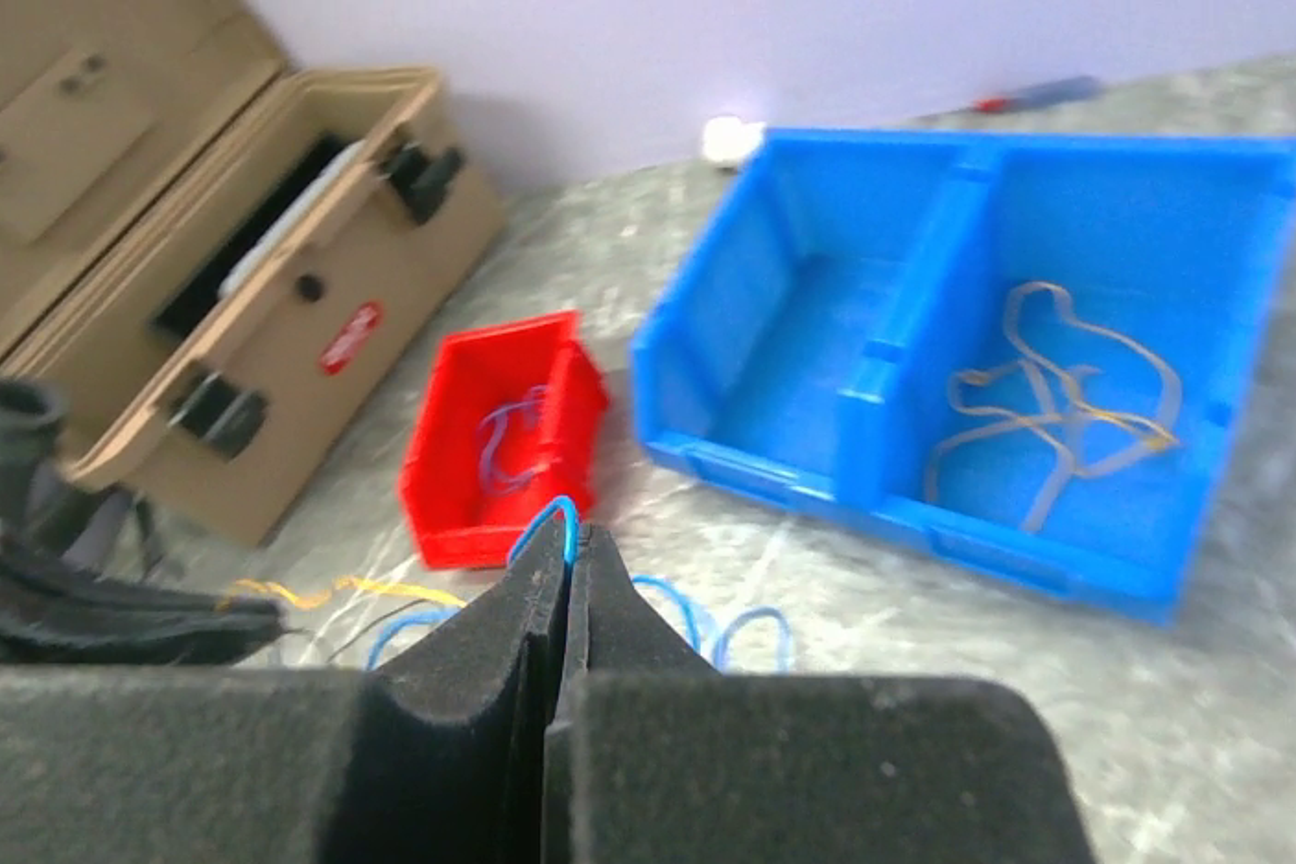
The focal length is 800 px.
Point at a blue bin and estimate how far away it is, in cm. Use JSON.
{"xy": [880, 231], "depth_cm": 56.9}
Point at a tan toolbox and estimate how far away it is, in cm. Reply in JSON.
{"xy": [70, 148], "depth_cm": 72.0}
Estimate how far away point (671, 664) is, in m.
0.08
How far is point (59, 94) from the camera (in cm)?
70.4
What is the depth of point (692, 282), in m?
0.52
